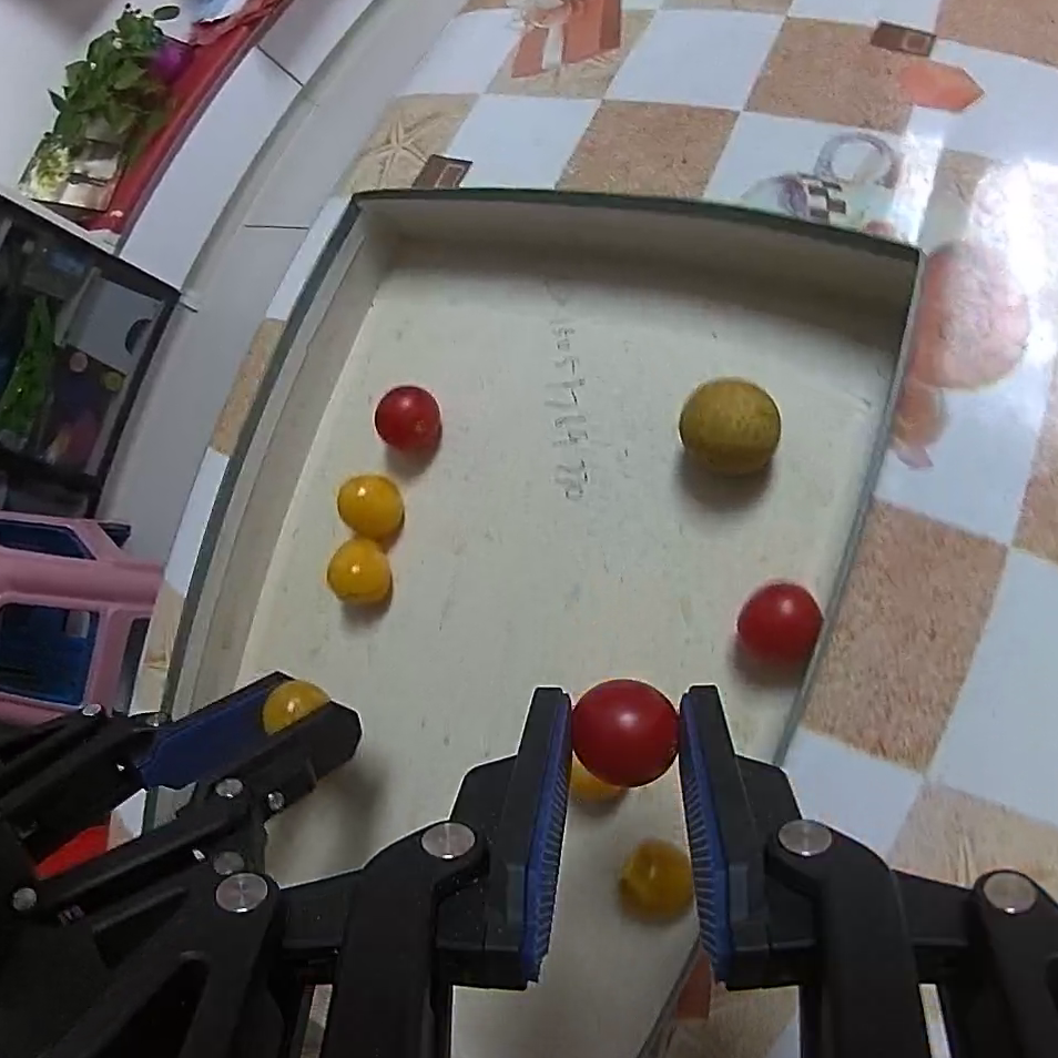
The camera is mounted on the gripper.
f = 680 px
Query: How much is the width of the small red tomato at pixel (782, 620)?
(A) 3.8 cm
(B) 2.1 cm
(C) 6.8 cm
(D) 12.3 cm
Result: B
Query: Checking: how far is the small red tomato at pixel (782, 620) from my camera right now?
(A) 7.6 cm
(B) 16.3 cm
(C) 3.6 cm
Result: B
